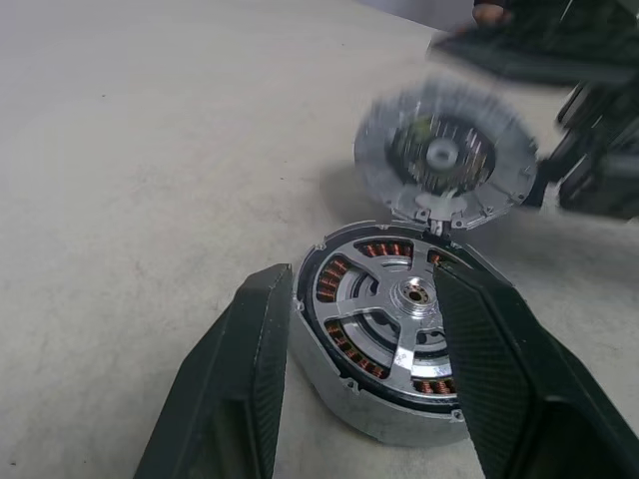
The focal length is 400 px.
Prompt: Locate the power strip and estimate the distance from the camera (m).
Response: I don't see any power strip in this image.

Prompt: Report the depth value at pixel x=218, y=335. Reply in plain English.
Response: Estimated at 0.069 m.

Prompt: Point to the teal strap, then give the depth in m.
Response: I'd need a view that shows the teal strap, and this one doesn't.

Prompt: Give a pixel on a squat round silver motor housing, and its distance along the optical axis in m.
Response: x=384, y=345, 0.140 m

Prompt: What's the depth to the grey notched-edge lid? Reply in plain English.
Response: The grey notched-edge lid sits about 0.193 m away.

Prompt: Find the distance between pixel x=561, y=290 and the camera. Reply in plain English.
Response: Around 0.218 m.

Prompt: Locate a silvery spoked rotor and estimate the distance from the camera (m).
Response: x=398, y=320, 0.147 m

